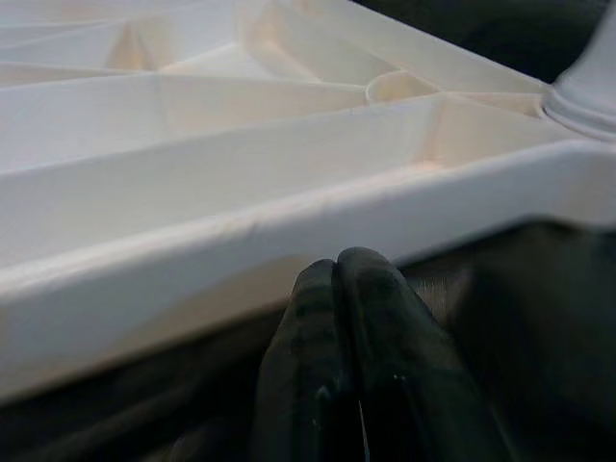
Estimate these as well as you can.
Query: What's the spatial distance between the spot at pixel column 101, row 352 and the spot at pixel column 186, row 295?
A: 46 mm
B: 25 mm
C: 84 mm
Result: B
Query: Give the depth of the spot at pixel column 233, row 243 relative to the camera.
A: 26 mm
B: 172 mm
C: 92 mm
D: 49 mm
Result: C
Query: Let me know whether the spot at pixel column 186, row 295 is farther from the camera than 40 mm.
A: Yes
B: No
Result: A
